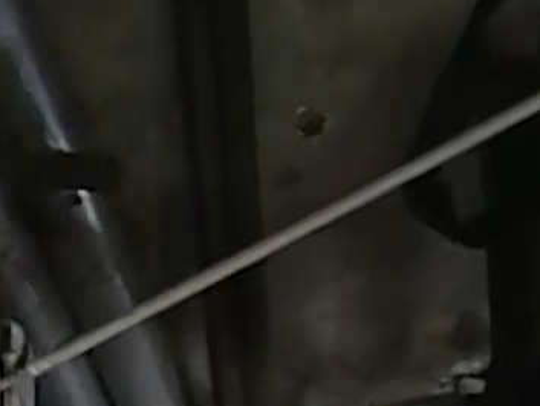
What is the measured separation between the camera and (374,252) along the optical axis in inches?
40.87

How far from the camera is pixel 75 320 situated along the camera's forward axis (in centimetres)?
99.2

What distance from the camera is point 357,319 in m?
1.093

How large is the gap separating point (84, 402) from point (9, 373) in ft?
2.496

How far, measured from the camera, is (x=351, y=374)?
3.716 feet

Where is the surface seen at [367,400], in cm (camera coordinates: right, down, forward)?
(11.4, 23.3, 115.4)

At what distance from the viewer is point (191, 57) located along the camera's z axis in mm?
891

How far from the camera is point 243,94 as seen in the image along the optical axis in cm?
91.4

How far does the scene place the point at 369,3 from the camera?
0.858 meters

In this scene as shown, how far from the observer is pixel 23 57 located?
2.704 ft

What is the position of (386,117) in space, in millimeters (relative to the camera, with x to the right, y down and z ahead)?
(107, -80, 903)

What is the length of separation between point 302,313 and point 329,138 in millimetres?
239

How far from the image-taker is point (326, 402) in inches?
45.47

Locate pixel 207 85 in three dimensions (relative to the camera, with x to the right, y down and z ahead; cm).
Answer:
(-6.0, -11.3, 90.8)

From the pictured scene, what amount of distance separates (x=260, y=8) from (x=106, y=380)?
1.409 feet
